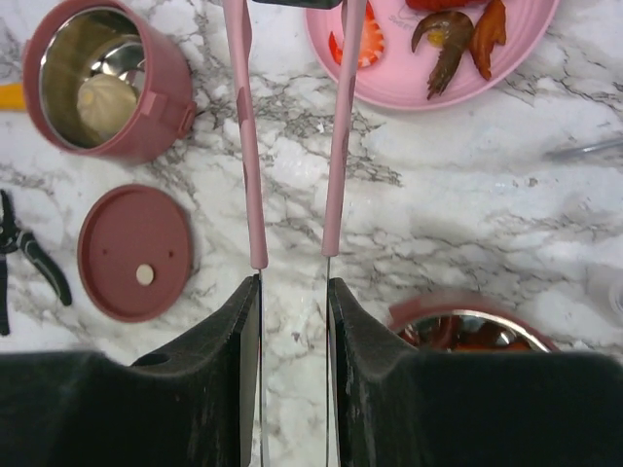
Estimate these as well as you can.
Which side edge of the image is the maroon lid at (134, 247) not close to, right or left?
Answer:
Right.
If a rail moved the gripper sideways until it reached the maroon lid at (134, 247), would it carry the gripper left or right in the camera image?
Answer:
Left.
